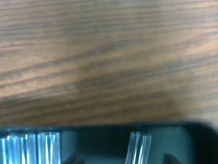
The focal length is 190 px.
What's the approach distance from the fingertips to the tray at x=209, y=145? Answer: 3.6 centimeters
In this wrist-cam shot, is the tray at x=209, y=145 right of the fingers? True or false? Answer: True
